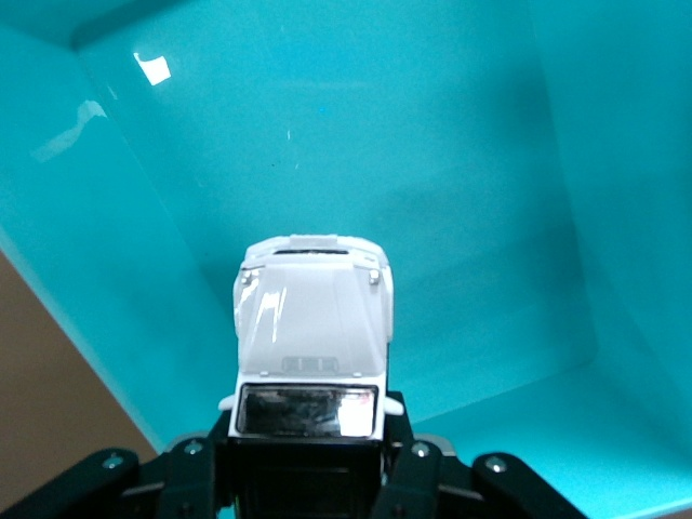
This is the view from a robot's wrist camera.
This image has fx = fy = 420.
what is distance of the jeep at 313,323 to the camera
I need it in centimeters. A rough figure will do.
12 cm

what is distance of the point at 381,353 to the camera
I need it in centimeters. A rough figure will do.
13 cm

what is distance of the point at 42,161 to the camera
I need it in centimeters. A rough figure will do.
16 cm

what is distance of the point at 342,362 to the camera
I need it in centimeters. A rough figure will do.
12 cm

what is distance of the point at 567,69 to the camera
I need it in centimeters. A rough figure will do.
21 cm

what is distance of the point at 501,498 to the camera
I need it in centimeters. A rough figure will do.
10 cm

